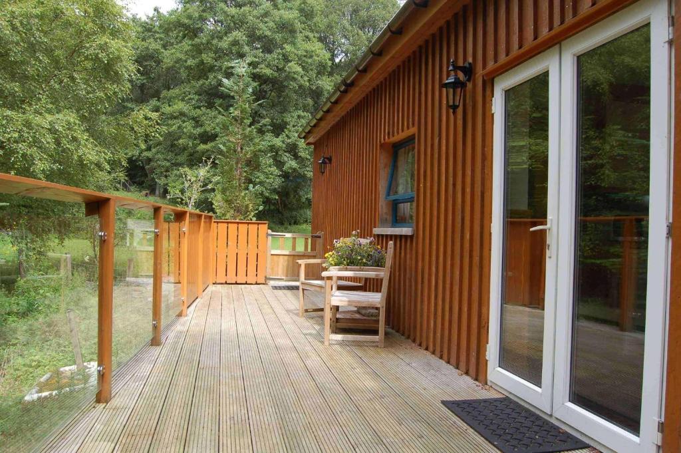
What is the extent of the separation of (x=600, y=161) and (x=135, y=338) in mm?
2849

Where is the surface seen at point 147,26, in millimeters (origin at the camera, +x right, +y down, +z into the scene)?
(-9048, -9375, 24172)

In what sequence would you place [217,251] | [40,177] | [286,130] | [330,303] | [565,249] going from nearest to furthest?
1. [565,249]
2. [330,303]
3. [217,251]
4. [40,177]
5. [286,130]

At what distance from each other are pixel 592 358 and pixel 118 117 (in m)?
13.5

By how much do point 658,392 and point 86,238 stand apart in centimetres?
242

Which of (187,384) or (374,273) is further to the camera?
(374,273)

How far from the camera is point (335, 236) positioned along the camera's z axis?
760 centimetres

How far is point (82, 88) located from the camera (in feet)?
37.0

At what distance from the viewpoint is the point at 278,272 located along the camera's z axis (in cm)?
899

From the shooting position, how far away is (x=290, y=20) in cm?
2195

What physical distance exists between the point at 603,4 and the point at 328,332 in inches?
119

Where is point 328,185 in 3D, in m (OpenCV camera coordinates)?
(-0.18, -0.66, 8.20)

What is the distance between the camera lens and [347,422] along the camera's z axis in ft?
8.21

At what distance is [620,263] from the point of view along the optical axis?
215cm

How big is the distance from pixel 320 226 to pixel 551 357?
661 cm

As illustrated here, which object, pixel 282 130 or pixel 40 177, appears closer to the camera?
pixel 40 177

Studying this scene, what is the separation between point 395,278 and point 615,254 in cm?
289

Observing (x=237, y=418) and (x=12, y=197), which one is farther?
(x=237, y=418)

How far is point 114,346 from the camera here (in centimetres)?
279

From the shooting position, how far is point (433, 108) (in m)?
4.11

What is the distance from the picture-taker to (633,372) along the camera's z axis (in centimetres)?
205

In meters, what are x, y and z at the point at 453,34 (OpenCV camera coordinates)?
(0.83, -1.42, 3.82)

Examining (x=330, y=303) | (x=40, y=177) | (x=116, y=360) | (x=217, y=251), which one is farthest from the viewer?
(x=40, y=177)
